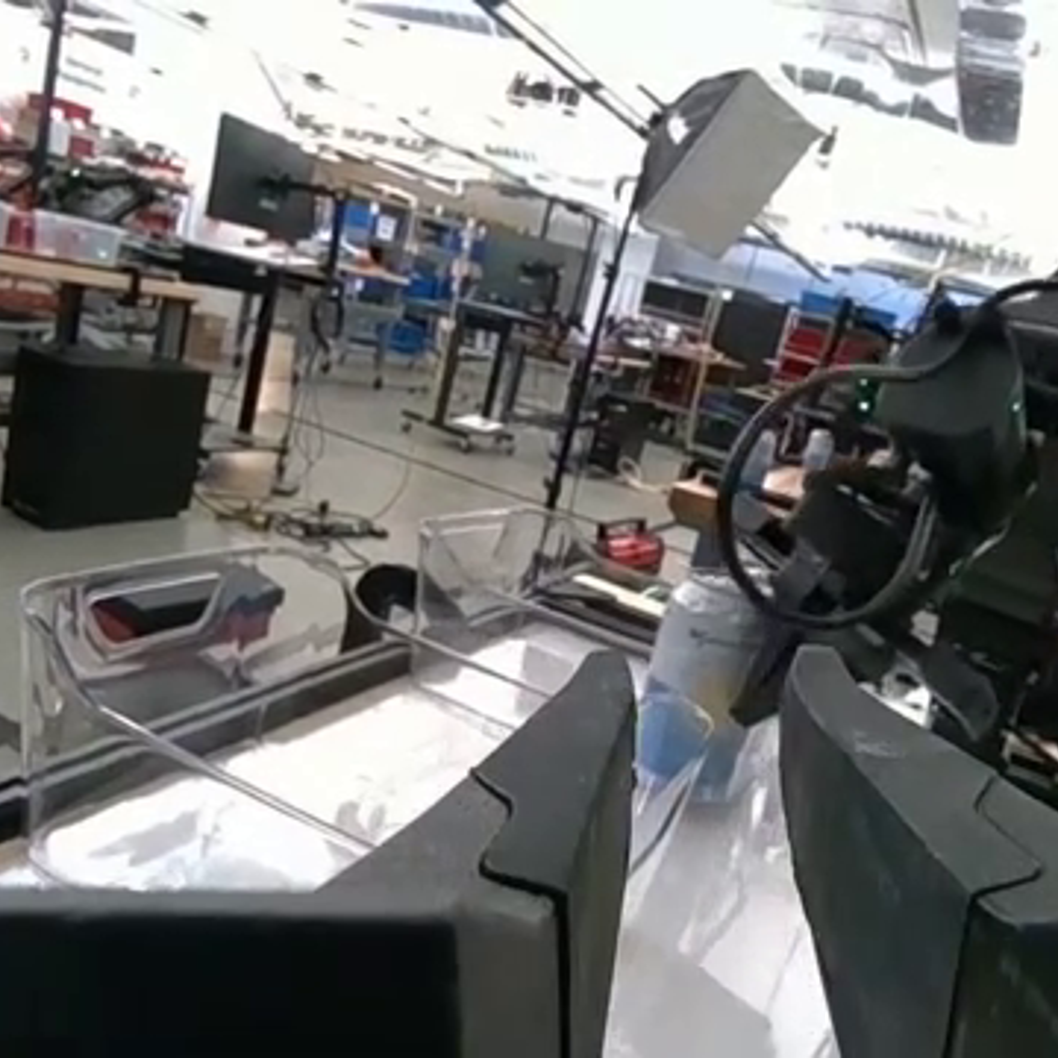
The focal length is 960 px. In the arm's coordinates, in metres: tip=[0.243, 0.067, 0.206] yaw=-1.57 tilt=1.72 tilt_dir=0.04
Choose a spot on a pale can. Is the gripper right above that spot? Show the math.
Pale can: at (695, 683)
Spot straight below the gripper: below the picture
Error right in the picture: about 0.055 m
Error up in the picture: about 0.387 m
Picture right, in the arm's axes = (cos(yaw), sin(yaw)) = (cos(-1.57), sin(-1.57)) = (0.001, -1.000)
Picture up, in the arm's axes = (-sin(yaw), cos(yaw)) = (1.000, 0.001)
Move = error right * picture right + error up * picture up = 0.055 * (0.001, -1.000) + 0.387 * (1.000, 0.001) = (0.387, -0.055) m
Goal = tip + move = (0.243, 0.067) + (0.387, -0.055) = (0.630, 0.012) m
Length of the move = sqrt(0.387^2 + (-0.055)^2) = 0.391 m
Lined up (within 0.02 m)? 0.391 >= 0.02, so no
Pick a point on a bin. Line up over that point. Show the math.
Bin: at (166, 677)
Spot straight below the gripper: below the picture
Error right in the picture: about -0.205 m
Error up in the picture: about 0.339 m
Picture right, in the arm's axes = (cos(yaw), sin(yaw)) = (cos(-1.57), sin(-1.57)) = (0.001, -1.000)
Picture up, in the arm's axes = (-sin(yaw), cos(yaw)) = (1.000, 0.001)
Move = error right * picture right + error up * picture up = -0.205 * (0.001, -1.000) + 0.339 * (1.000, 0.001) = (0.339, 0.205) m
Goal = tip + move = (0.243, 0.067) + (0.339, 0.205) = (0.582, 0.272) m
Length of the move = sqrt(0.339^2 + 0.205^2) = 0.396 m
Lined up before moving (within 0.02 m)? 0.396 >= 0.02, so no
